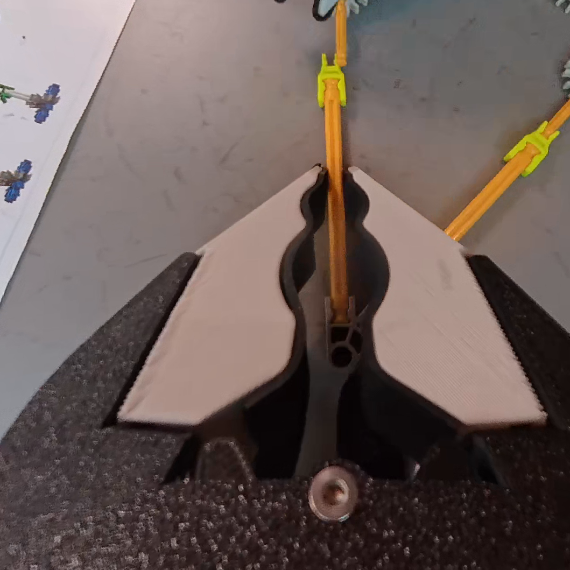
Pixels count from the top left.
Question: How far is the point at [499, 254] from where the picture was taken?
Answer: 140 mm

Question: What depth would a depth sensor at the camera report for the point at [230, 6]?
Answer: 159 mm

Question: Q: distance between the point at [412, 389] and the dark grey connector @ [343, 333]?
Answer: 77 mm

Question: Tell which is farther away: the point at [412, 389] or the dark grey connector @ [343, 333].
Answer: The dark grey connector @ [343, 333]

